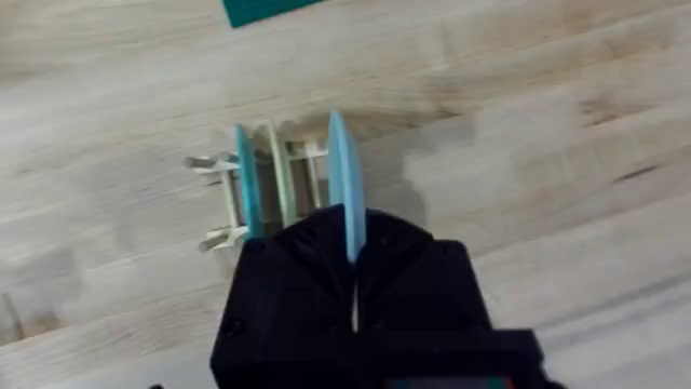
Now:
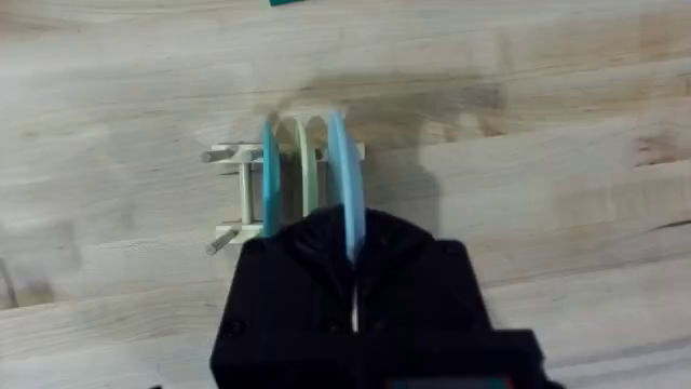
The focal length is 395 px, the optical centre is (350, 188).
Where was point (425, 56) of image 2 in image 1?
[377, 55]
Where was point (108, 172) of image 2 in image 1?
[100, 197]
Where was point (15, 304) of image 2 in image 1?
[22, 335]
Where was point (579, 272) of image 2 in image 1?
[550, 232]
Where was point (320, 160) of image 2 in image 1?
[292, 159]
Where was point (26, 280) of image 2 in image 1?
[30, 310]
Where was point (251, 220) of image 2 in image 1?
[239, 223]
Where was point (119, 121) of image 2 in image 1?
[106, 149]
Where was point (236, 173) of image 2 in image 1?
[220, 182]
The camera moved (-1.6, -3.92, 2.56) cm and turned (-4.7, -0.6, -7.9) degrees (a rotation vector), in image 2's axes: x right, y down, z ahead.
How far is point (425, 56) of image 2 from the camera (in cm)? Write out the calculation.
In image 1: (377, 55)
Lens distortion: small
Without the rotation = (377, 55) rotated by (4.7, 0.6, 7.9) degrees = (403, 23)
Disparity in y = 23 − 56 = -33 px
Pixels from centre = 23 − 188 = -165 px
Depth = (focal length × move down − pixels from centre × move ahead) ÷ disparity = (395 × (-3.92) − (-165) × 2.56) ÷ (-33) = (-1548.4 − (-422.4)) ÷ (-33) = -1126 ÷ (-33) = 34.1 cm
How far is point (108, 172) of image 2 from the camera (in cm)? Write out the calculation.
In image 1: (100, 197)
Lens distortion: small
Without the rotation = (100, 197) rotated by (4.7, 0.6, 7.9) degrees = (108, 131)
Disparity in y = 131 − 172 = -41 px
Pixels from centre = 131 − 188 = -57 px
Depth = (focal length × move down − pixels from centre × move ahead) ÷ disparity = (395 × (-3.92) − (-57) × 2.56) ÷ (-41) = (-1548.4 − (-145.92)) ÷ (-41) = -1402.48 ÷ (-41) = 34.2 cm
